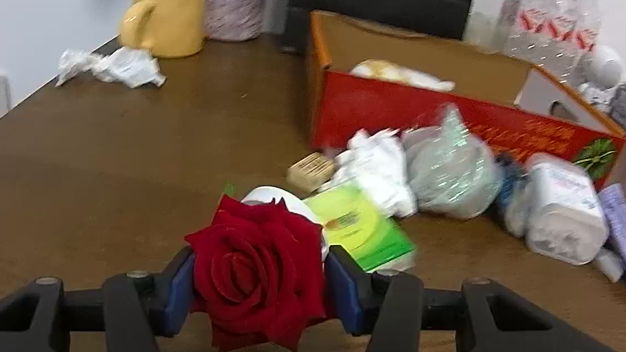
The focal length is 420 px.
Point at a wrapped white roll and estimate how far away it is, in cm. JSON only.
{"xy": [565, 209], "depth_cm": 23.6}
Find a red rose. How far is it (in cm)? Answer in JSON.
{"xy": [258, 276], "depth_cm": 12.2}
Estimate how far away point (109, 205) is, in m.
0.253
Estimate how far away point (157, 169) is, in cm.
29.4
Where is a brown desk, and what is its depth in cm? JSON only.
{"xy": [71, 181], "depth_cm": 26.8}
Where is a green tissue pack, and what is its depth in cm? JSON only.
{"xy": [359, 226], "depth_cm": 22.3}
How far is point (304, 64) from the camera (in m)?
0.542
